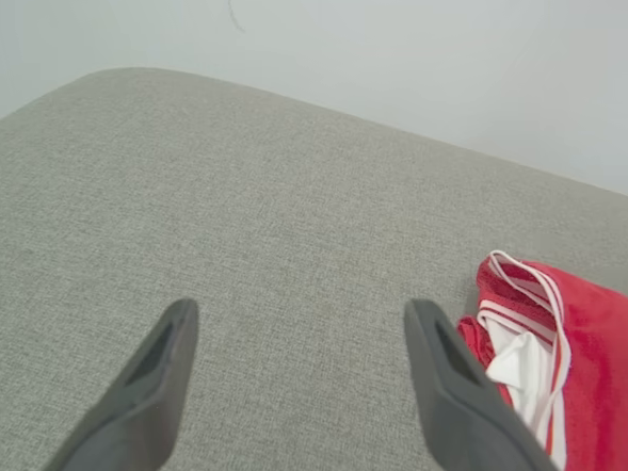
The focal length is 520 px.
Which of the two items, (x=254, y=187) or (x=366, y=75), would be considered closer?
(x=254, y=187)

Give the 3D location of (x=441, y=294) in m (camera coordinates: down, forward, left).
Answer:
(0.032, 0.281, -0.068)

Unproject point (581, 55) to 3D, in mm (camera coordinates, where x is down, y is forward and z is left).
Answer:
(-195, 578, -290)

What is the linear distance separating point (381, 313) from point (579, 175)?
49.5cm

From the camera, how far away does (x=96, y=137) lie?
0.363 metres

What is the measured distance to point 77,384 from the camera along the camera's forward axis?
0.206 metres

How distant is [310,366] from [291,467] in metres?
0.047

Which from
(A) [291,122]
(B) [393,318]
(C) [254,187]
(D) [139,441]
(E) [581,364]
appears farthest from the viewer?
(A) [291,122]

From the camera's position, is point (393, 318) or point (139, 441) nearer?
point (139, 441)

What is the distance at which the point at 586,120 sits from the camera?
613 mm

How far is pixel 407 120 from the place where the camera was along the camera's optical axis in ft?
2.140

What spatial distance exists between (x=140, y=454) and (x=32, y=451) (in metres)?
0.146

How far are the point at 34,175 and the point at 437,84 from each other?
46.4 cm

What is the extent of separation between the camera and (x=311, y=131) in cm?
42.4

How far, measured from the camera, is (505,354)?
0.744 ft

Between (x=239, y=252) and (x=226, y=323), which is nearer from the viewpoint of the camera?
(x=226, y=323)

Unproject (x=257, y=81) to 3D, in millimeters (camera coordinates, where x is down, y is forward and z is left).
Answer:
(-195, 663, 73)

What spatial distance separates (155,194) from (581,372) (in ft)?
0.797

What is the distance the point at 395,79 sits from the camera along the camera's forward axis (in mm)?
630

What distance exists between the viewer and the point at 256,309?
0.821 ft

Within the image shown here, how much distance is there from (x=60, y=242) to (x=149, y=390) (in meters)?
0.220

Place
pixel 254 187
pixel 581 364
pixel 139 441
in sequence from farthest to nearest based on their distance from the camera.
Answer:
pixel 254 187 → pixel 581 364 → pixel 139 441

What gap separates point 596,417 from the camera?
8.23 inches
